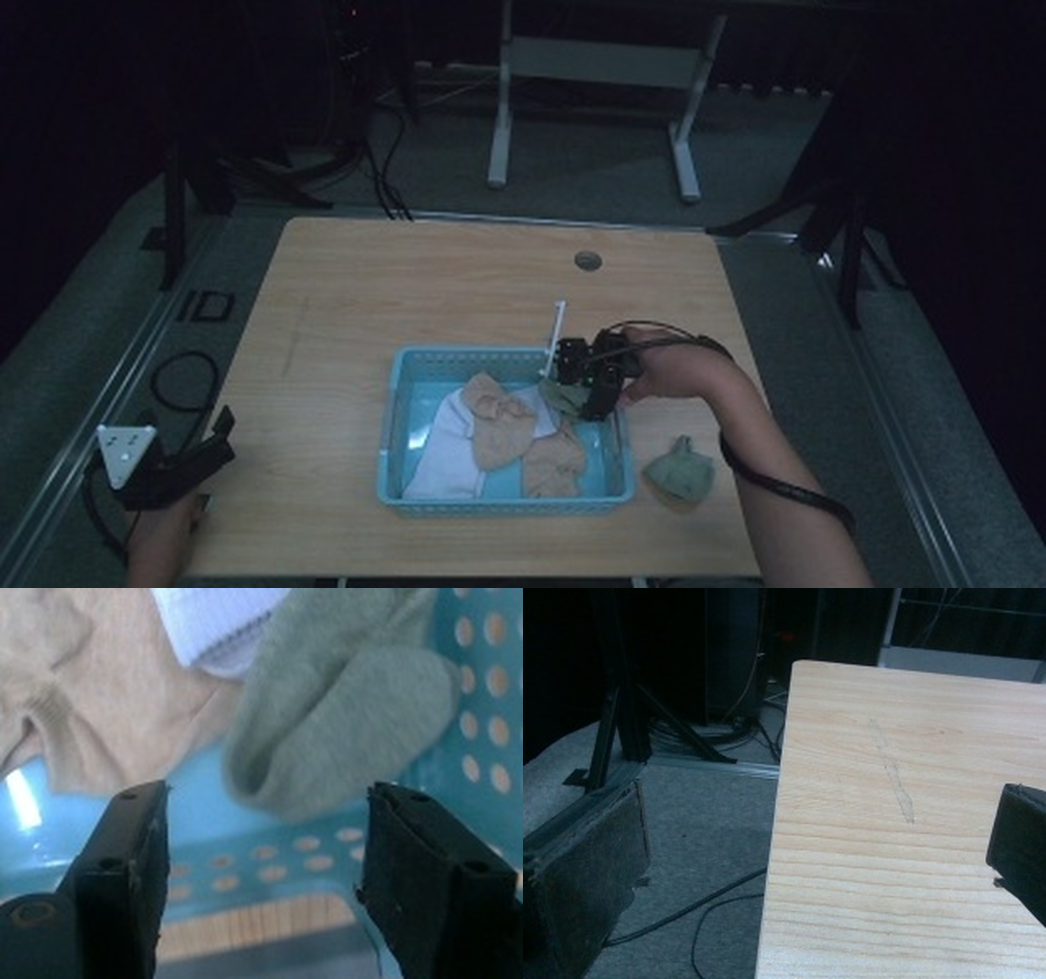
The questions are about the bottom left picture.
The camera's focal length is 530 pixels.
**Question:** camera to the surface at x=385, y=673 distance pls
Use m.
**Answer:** 0.152 m

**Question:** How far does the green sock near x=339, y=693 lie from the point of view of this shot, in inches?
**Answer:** 6.0 in

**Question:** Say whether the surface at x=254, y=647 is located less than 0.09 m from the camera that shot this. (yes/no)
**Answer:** No

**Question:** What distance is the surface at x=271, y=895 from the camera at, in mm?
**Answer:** 161 mm

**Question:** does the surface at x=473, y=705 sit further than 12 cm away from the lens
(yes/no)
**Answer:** Yes

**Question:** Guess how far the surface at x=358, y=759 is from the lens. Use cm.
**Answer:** 15.7 cm

